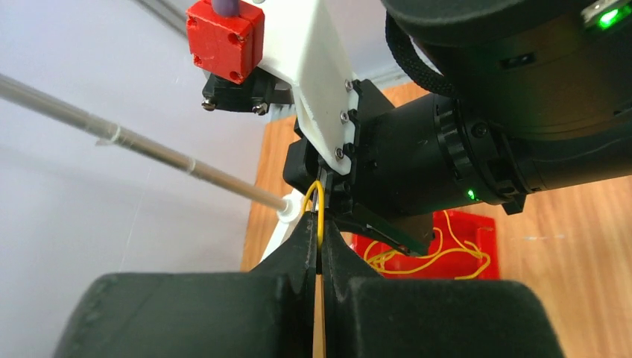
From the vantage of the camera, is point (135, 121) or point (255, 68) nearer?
point (255, 68)

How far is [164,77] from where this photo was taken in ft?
1.921

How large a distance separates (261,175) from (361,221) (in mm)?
611

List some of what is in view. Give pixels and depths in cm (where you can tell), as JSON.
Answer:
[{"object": "thin yellow cable", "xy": [321, 212]}, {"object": "red bin", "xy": [486, 227], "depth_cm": 39.6}]

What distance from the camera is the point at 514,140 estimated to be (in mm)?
114

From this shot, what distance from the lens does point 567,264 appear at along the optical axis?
371 mm

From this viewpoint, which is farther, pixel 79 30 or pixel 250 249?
pixel 250 249

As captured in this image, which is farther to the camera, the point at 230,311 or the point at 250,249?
the point at 250,249

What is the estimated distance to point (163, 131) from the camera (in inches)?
22.63

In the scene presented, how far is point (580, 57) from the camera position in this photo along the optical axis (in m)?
0.069

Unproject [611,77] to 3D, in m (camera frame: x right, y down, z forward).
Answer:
(0.067, -0.024, 0.074)

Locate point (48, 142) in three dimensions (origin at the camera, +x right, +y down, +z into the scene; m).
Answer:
(-0.372, -0.055, 0.433)

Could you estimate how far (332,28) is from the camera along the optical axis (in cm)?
13.4

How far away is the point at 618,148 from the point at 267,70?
116 millimetres

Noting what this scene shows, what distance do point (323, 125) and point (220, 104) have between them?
0.040 m

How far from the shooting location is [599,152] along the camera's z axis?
104 millimetres

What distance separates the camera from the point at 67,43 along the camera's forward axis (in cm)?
46.5

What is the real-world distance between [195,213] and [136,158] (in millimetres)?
145
